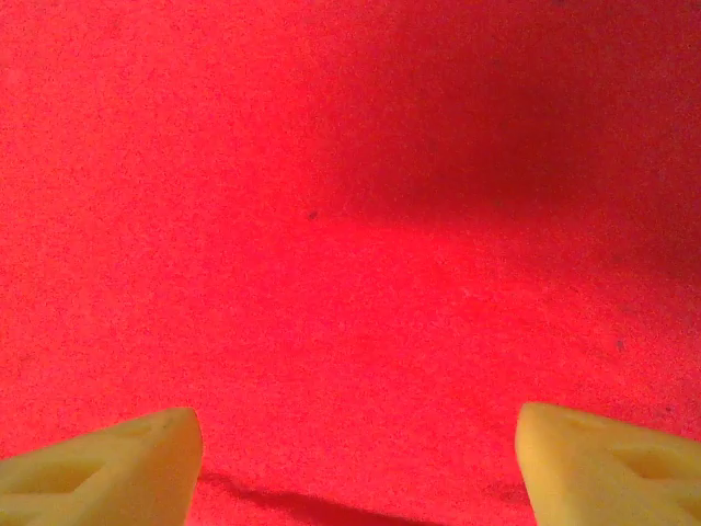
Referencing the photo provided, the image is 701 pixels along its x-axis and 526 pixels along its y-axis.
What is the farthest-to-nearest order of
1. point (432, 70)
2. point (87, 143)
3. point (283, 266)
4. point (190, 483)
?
1. point (87, 143)
2. point (283, 266)
3. point (432, 70)
4. point (190, 483)

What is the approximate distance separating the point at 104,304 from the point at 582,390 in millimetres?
219

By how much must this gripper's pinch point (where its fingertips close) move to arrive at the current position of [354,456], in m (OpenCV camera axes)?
(-0.001, 0.043, 0.081)

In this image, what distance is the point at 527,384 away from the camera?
0.487ft

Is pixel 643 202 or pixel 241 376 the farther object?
pixel 241 376

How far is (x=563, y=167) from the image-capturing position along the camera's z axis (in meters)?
0.140

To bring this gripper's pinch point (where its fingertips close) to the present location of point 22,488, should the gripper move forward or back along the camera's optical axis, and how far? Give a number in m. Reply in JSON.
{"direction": "back", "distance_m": 0.030}

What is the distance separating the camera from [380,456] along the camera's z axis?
17.0 cm

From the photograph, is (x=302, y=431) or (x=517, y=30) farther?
(x=302, y=431)

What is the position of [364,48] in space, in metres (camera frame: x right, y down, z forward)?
(0.004, -0.081, 0.161)

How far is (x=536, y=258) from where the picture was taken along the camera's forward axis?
0.145m

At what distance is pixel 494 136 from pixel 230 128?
0.109 meters

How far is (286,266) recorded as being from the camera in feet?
0.587

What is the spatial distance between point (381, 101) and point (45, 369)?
0.235m

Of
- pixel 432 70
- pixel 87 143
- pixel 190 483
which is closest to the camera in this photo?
pixel 190 483

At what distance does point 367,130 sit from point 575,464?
0.128 metres

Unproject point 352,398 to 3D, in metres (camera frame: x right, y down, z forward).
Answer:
(-0.001, 0.055, 0.173)

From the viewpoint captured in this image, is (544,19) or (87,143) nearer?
(544,19)

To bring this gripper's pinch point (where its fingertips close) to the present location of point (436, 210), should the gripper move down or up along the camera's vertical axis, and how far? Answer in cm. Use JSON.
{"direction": "up", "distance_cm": 5.4}

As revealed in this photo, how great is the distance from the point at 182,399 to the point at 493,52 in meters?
0.198

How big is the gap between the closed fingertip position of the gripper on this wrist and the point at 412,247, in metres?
0.081

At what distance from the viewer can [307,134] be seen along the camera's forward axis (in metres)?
0.172

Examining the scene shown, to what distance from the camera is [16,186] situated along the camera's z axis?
0.773ft

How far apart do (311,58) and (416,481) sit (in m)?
0.171

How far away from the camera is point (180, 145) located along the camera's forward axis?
194 mm

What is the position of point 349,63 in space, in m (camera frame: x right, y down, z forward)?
(-0.001, -0.076, 0.163)

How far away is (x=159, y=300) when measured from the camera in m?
0.204
